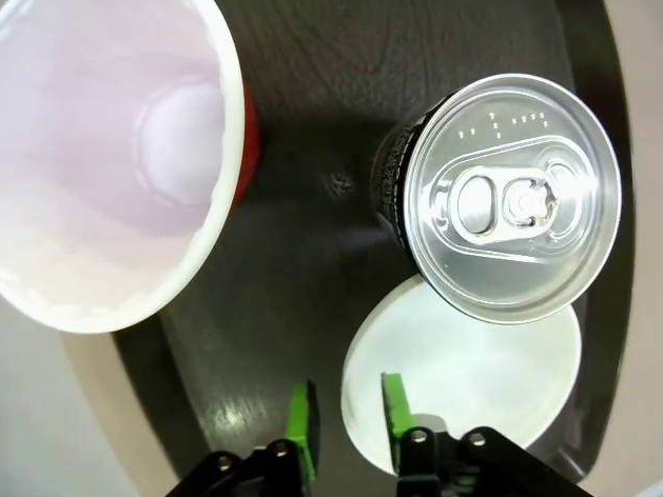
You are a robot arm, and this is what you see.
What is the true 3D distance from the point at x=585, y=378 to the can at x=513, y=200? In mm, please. approx. 219 millimeters
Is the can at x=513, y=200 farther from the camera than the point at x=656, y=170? no
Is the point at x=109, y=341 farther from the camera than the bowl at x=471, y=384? yes
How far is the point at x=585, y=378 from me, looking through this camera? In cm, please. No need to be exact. approx. 21 centimeters
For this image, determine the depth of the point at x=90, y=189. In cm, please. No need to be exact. approx. 13 centimeters
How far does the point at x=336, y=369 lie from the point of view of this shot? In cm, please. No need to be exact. approx. 20 centimeters
